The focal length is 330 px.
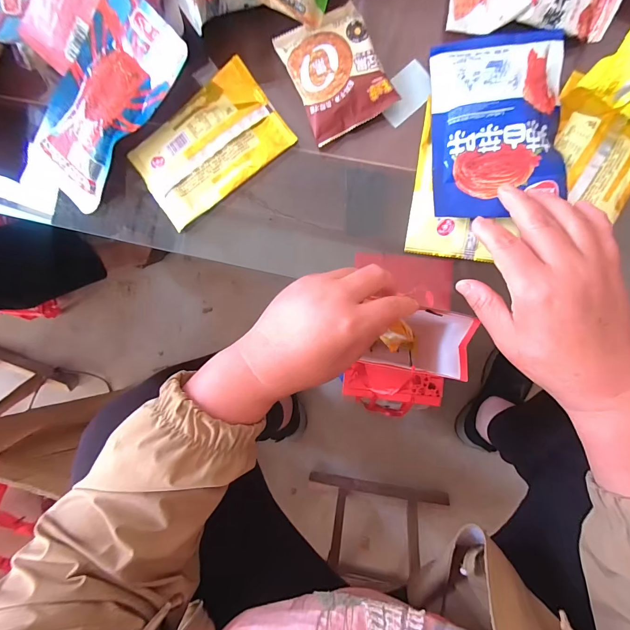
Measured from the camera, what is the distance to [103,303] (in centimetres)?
90.4

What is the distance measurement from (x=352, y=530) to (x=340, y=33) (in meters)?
0.863

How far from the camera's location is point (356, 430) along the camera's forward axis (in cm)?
80.3

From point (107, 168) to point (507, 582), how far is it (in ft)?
1.756

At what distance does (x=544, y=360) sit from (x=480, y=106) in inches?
9.19

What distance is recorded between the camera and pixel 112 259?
74.7cm

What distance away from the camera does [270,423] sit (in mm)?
649

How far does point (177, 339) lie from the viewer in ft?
2.922

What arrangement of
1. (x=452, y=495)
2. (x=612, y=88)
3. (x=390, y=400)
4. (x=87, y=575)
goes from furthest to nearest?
(x=452, y=495) → (x=390, y=400) → (x=612, y=88) → (x=87, y=575)

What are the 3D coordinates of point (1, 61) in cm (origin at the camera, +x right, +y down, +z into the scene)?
(-35.2, -28.6, 40.4)

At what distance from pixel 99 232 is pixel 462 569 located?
1.684 ft

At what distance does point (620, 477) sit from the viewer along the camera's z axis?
0.214 m

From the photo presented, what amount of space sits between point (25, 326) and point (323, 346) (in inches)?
40.98

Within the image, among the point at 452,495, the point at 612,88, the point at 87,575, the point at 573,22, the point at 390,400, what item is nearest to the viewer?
the point at 87,575

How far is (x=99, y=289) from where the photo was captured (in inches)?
35.69

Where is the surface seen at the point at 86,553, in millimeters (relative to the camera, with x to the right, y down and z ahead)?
(-160, 169, 240)

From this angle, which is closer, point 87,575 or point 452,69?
point 87,575

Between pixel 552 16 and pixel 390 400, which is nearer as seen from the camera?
pixel 552 16

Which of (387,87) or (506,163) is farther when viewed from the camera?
(387,87)

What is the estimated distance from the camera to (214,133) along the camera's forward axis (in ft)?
1.146

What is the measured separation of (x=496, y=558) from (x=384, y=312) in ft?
0.764

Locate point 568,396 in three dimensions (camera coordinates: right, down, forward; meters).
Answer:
(0.182, 0.058, 0.224)

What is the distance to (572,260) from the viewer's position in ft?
0.709
